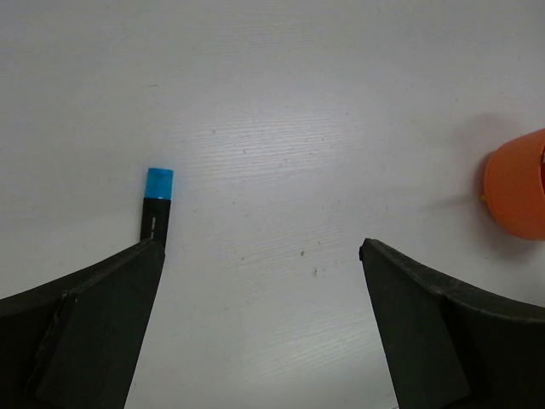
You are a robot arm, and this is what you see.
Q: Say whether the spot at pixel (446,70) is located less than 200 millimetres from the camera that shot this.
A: No
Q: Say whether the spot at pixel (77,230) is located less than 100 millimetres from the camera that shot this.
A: No
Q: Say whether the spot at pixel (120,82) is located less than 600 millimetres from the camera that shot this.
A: Yes
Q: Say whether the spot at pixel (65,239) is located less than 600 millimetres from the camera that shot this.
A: Yes
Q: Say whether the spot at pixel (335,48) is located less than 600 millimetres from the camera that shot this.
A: Yes
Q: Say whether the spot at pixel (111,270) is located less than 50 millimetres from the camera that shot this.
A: No
